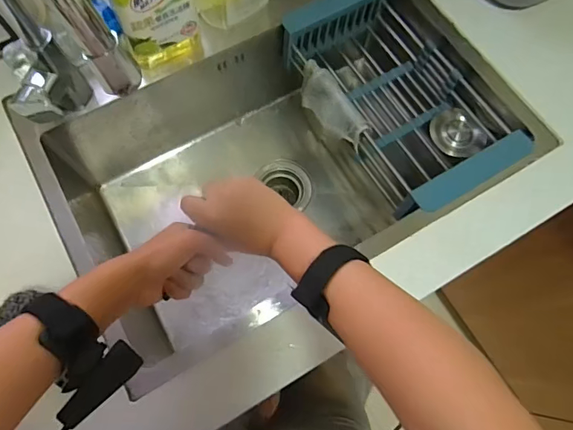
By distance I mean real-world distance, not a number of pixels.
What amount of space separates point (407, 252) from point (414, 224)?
3.7cm

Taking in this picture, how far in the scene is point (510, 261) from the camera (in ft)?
3.376

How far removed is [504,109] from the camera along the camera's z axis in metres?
0.640

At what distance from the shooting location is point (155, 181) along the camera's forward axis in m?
0.767

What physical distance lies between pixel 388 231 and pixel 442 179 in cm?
10.4

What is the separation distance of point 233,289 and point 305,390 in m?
0.183

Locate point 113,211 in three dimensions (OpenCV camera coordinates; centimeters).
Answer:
(-29.1, -0.6, 72.0)

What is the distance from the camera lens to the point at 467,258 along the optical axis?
21.93 inches

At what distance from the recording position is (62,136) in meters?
0.604

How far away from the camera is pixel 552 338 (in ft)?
3.355

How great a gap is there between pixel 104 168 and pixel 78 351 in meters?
0.451

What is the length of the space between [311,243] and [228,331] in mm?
193

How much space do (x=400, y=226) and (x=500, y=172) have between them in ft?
0.506

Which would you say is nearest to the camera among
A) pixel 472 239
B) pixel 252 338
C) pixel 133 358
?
pixel 133 358

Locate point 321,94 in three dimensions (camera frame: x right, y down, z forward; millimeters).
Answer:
(51, -179, 640)

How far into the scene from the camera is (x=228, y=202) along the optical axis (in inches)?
15.47

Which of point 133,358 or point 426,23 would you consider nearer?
point 133,358

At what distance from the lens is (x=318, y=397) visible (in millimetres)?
654

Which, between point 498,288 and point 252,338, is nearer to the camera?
point 252,338

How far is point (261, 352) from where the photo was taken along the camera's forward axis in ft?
1.661

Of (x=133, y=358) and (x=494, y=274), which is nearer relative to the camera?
(x=133, y=358)

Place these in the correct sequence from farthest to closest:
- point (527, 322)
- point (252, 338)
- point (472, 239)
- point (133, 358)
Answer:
point (527, 322), point (472, 239), point (252, 338), point (133, 358)

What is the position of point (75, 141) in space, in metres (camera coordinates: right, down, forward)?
(-0.312, -0.108, 0.628)
